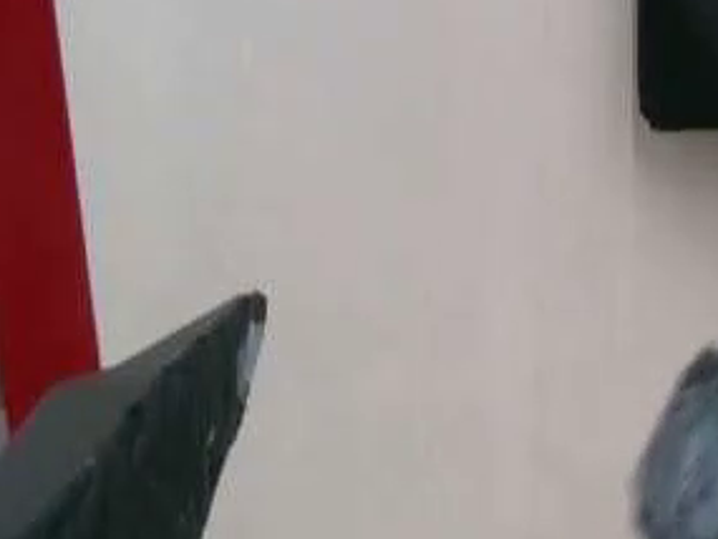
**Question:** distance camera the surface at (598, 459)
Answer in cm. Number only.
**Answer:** 62.5

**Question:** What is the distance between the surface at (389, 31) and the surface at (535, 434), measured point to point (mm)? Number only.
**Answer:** 256

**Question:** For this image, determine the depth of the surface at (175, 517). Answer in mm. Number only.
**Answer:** 105

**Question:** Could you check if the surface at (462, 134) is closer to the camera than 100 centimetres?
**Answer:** Yes

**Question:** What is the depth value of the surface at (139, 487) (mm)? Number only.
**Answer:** 98

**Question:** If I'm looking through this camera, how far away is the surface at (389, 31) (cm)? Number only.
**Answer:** 58.2

